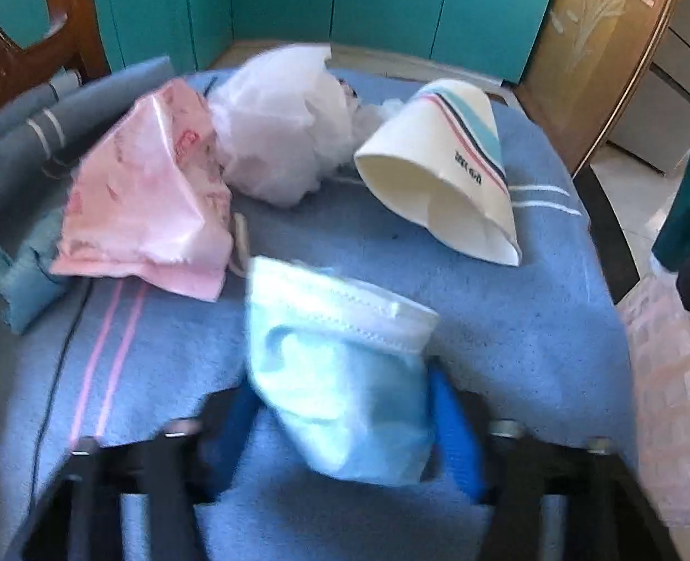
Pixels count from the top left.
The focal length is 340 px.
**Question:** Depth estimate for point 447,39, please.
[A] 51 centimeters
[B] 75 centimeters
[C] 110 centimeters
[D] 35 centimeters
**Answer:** [C]

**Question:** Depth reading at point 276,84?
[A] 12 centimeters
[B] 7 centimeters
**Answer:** [A]

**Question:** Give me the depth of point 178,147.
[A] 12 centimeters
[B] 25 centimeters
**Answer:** [A]

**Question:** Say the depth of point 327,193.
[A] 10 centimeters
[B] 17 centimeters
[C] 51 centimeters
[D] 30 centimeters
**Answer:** [B]

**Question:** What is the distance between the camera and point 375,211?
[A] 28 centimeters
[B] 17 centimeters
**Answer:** [B]

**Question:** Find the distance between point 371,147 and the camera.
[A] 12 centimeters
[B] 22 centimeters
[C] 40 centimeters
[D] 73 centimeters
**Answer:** [A]

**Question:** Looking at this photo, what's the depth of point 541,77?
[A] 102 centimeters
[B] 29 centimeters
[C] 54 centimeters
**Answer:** [A]

